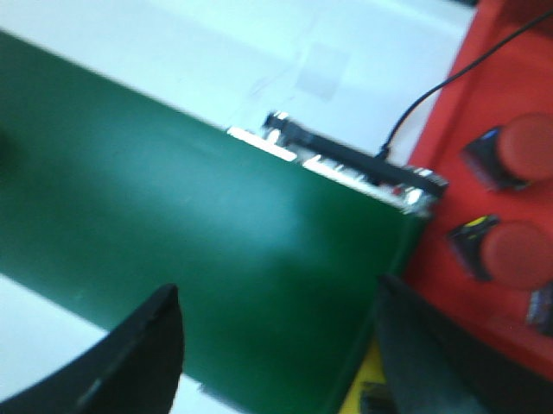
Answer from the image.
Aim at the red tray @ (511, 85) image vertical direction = Up
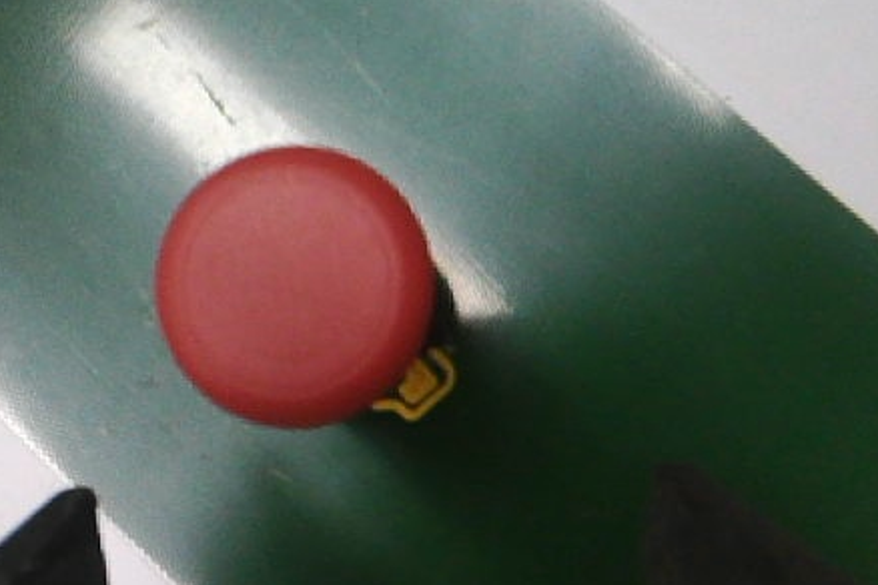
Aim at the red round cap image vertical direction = Up
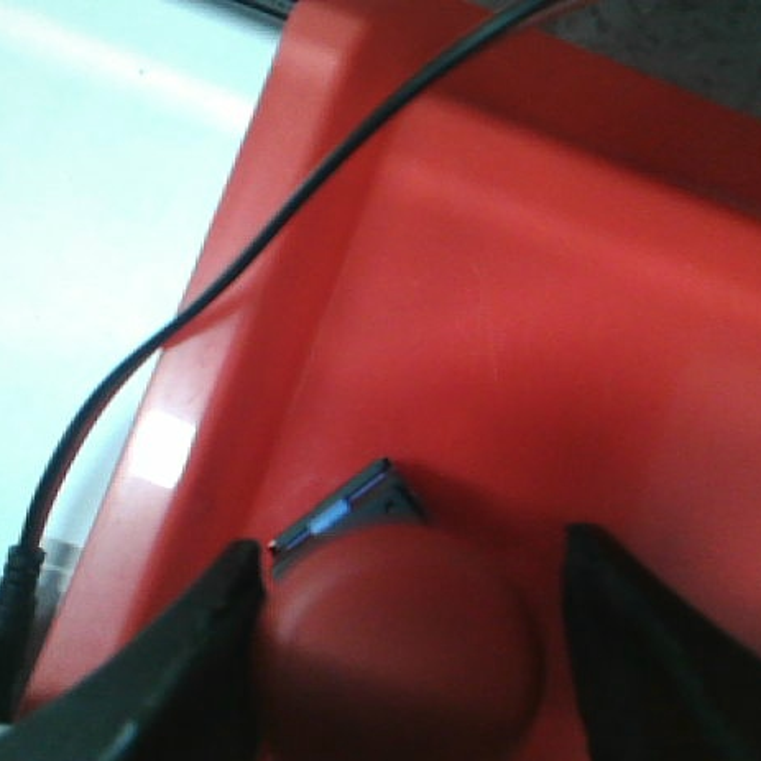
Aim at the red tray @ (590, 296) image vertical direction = Up
